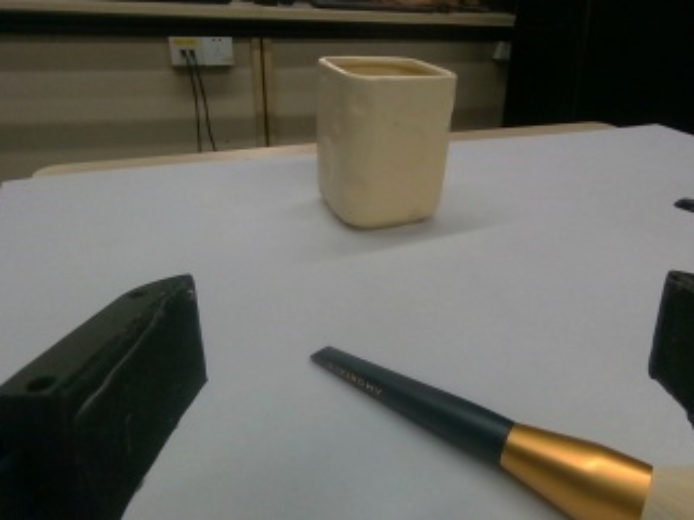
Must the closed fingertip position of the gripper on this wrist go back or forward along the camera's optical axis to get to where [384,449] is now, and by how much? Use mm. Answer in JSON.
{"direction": "forward", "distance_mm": 74}

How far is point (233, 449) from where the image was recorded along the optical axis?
18.7 cm

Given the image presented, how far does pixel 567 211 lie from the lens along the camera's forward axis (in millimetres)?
390

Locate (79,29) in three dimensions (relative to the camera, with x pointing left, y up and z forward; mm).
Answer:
(642, 556, 1173)

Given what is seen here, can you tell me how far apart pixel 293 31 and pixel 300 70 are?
5.19 inches

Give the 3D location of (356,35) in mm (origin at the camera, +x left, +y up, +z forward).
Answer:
(-33, 711, 1488)

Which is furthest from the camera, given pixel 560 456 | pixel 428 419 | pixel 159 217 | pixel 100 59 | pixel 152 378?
pixel 100 59

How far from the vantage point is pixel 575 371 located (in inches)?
8.88

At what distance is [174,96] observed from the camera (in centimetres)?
136.7

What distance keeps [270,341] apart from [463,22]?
1532 mm

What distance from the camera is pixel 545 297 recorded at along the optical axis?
0.918ft

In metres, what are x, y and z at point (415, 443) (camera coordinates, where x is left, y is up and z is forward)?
(-0.028, -0.075, 0.189)

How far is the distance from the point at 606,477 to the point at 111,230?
32.7 centimetres

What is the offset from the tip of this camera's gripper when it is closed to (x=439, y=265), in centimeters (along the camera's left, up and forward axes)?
(-4.4, 0.4, 19.6)

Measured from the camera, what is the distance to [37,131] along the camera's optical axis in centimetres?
125.9

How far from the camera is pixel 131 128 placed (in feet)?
4.447

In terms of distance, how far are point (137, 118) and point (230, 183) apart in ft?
3.601

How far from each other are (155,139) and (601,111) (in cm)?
132.6

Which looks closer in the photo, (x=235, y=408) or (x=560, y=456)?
(x=560, y=456)

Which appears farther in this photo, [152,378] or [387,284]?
[387,284]

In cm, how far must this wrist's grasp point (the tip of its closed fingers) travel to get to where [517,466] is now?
9.8

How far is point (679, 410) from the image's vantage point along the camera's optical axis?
204 mm

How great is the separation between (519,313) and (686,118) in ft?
3.909

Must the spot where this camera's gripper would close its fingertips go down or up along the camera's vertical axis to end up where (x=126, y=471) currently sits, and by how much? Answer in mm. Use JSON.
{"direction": "down", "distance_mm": 23}

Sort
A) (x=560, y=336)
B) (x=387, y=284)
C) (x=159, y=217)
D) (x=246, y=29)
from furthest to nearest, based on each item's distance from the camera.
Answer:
(x=246, y=29) → (x=159, y=217) → (x=387, y=284) → (x=560, y=336)

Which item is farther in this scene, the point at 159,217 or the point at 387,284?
the point at 159,217

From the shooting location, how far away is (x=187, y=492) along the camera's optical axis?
17.1cm
